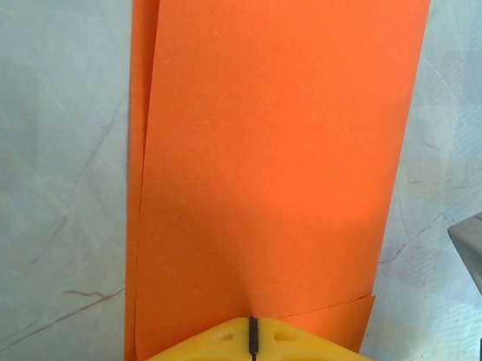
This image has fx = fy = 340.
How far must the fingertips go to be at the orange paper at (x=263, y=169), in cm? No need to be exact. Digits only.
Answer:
5
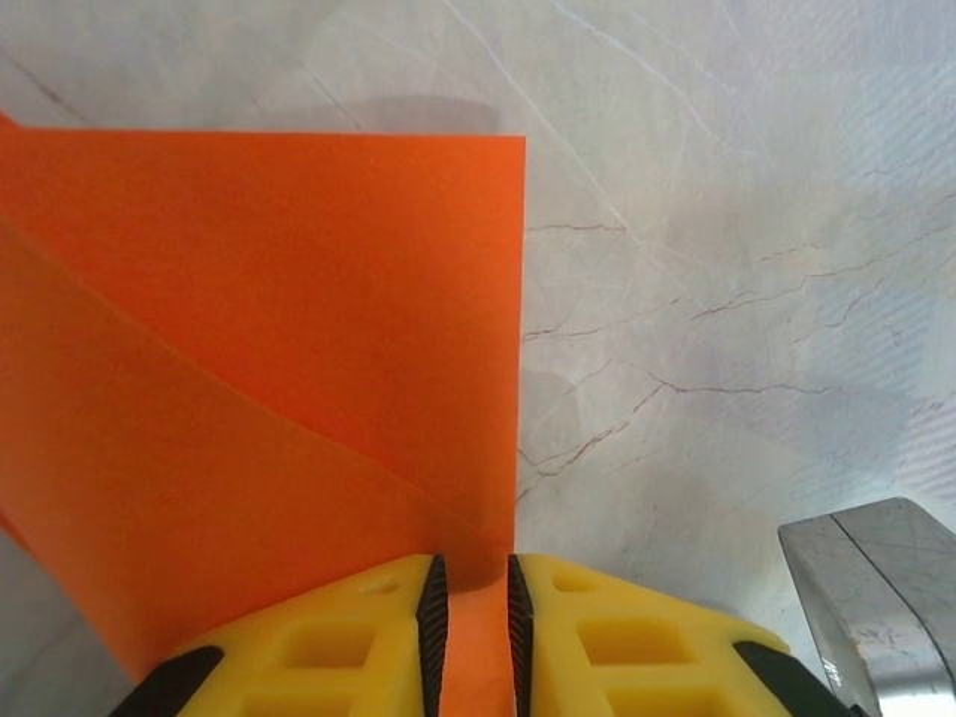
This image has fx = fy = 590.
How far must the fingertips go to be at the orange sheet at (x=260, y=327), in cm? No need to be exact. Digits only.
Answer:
5
